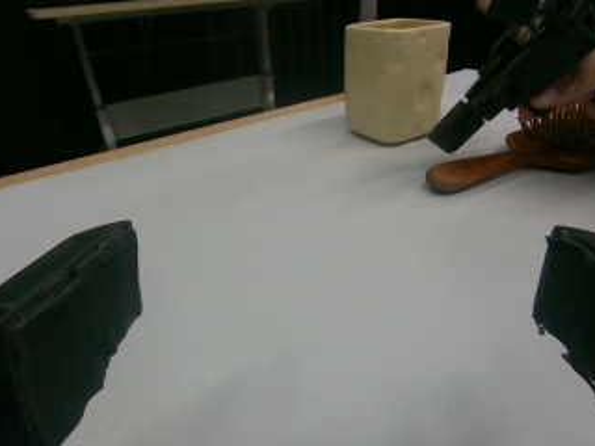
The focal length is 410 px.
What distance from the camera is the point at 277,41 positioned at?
2.115 m

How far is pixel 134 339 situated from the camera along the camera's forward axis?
0.683 feet

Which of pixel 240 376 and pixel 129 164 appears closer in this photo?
pixel 240 376

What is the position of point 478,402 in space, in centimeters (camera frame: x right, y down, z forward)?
(7.6, 7.5, 16.7)

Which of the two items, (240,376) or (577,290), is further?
(240,376)

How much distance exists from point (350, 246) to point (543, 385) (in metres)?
0.132

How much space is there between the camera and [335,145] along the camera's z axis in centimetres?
42.8

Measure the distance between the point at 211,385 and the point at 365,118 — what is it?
0.321 metres

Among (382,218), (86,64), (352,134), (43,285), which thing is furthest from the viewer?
(86,64)

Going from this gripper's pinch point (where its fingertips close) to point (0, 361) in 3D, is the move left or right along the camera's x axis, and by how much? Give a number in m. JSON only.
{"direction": "left", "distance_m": 0.050}

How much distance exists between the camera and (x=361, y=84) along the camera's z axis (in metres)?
0.408

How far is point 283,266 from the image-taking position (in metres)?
0.254

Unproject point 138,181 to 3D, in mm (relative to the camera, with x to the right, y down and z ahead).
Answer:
(-151, -40, 383)

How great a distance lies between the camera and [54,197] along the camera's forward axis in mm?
362

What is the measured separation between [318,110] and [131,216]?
1.023 ft

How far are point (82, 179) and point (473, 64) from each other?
135.9 cm

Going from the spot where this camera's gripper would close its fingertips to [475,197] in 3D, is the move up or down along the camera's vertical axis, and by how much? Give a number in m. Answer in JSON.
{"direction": "up", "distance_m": 0.027}

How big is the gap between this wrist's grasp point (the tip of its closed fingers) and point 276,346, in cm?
10.3

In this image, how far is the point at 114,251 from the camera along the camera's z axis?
0.261ft

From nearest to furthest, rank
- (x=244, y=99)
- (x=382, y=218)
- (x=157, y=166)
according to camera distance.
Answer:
(x=382, y=218) < (x=157, y=166) < (x=244, y=99)

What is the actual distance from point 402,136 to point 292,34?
196.1 cm

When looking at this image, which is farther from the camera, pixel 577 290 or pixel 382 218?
pixel 382 218

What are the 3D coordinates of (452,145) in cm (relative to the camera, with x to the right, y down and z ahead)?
(12.9, -6.4, 33.4)

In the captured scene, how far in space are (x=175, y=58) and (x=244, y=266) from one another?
175.6 centimetres

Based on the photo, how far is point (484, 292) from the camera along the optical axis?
0.223 metres

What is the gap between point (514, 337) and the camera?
195mm

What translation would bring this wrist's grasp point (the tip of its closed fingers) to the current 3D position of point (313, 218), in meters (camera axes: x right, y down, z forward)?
(0.002, -0.011, 0.189)
